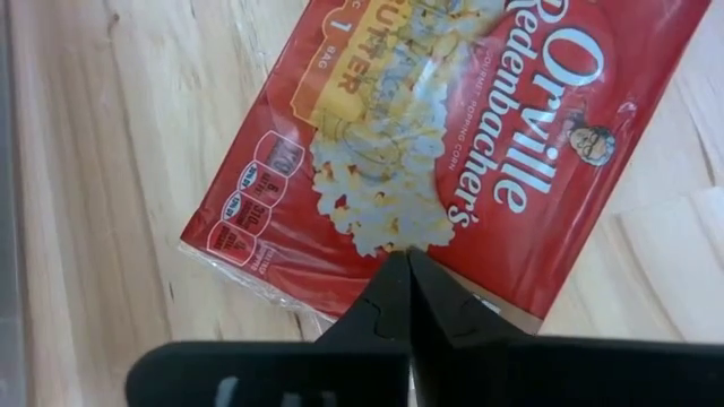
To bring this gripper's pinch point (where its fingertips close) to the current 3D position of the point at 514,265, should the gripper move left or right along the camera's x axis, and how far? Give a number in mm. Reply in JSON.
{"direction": "right", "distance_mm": 34}

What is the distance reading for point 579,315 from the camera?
11.1 cm

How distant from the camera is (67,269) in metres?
0.126

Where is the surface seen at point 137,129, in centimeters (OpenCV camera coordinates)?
(-8.4, -2.7, 13.2)

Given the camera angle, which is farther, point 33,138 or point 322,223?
point 33,138

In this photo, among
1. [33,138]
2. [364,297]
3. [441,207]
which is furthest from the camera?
[33,138]

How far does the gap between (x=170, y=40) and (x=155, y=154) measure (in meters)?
0.045

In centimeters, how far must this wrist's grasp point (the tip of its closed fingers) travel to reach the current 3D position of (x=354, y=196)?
2.6

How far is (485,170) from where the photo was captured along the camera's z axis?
112 millimetres

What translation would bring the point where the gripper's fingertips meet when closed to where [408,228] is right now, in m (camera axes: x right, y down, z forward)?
(0.002, -0.011, 0.004)

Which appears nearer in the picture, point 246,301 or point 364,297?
point 364,297

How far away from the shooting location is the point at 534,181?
4.37 inches

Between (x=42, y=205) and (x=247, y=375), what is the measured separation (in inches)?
5.71

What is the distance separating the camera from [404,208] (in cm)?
11.3

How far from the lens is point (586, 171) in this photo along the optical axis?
11.0 cm

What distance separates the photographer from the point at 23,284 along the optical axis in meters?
0.126

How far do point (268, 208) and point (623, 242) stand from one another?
11.3cm

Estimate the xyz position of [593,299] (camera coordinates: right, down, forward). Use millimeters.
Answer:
(70, 30, 112)

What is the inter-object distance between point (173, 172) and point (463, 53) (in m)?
0.107

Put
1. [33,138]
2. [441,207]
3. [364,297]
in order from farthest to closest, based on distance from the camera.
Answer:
1. [33,138]
2. [441,207]
3. [364,297]

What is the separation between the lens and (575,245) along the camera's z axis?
0.109m

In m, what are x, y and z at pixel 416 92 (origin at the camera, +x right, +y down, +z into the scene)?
(0.016, -0.036, 0.116)

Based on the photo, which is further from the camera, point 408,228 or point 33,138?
point 33,138

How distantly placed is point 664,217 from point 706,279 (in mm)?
22

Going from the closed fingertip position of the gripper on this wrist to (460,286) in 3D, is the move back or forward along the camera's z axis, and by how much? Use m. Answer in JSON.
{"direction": "back", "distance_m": 0.030}

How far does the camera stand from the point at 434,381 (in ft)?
0.233

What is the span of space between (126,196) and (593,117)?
0.158m
